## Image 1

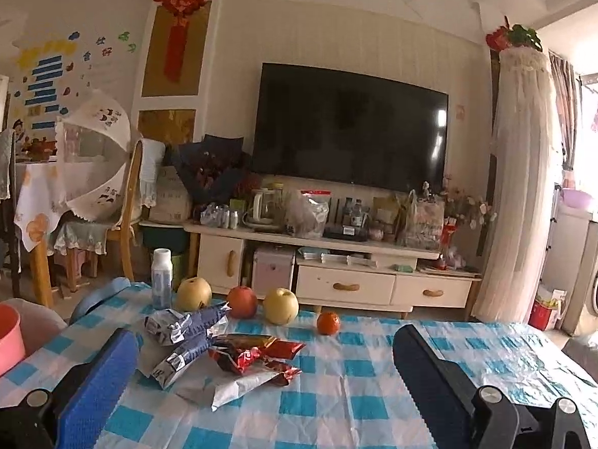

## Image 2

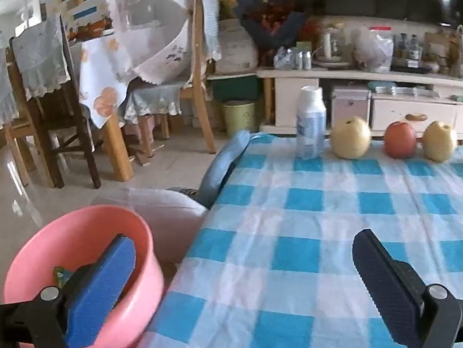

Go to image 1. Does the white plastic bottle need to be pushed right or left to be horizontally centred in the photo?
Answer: right
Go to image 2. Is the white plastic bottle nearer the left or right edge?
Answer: right
